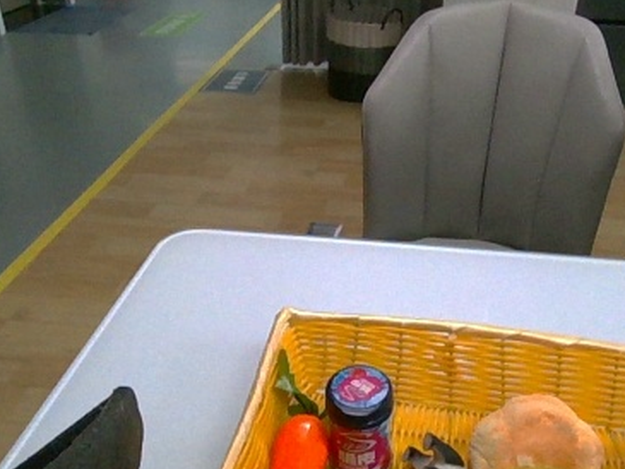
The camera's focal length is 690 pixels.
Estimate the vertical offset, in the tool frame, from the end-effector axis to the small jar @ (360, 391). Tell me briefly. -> It's 9.0 inches down.
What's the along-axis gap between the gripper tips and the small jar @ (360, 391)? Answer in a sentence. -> Depth-wise, along the approach, the small jar @ (360, 391) lies in front of the fingers by 11.1 inches.
